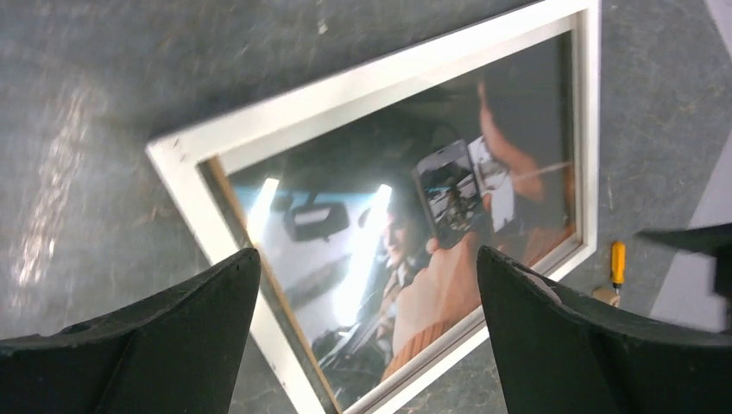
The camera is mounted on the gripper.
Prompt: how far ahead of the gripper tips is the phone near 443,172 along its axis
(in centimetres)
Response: 17.5 cm

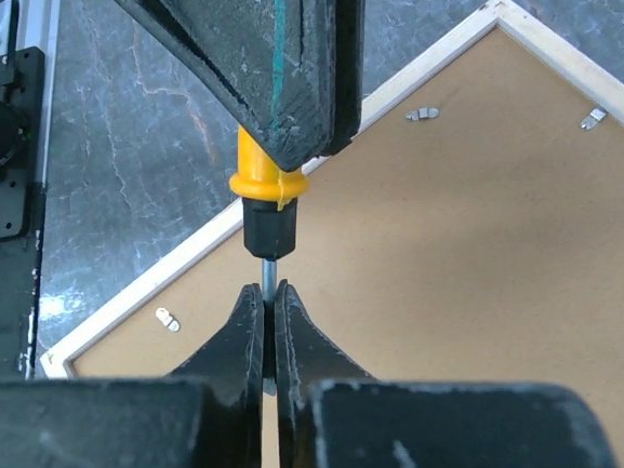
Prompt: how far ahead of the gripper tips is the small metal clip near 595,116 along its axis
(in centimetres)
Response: 16.9 cm

